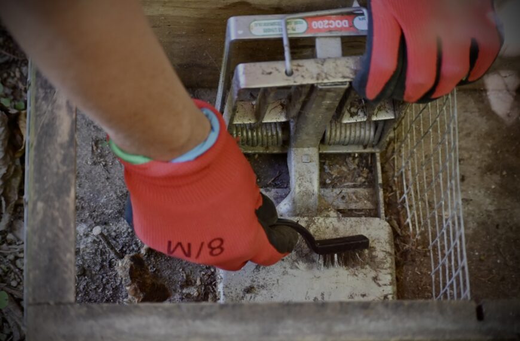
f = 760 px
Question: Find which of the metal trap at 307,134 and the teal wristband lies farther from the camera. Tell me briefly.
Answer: The metal trap is deeper.

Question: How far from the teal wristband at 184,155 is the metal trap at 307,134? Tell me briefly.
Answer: It comes to 8.7 inches.

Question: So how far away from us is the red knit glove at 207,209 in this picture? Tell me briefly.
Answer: Depth: 25.9 inches.

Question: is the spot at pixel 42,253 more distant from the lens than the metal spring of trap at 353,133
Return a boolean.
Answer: False

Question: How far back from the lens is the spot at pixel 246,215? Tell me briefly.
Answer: Somewhere near 27.0 inches.

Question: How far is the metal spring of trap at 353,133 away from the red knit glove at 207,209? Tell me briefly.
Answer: Looks like 9.8 inches.

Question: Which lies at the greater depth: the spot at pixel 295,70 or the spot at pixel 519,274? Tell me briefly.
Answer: I think the spot at pixel 519,274.

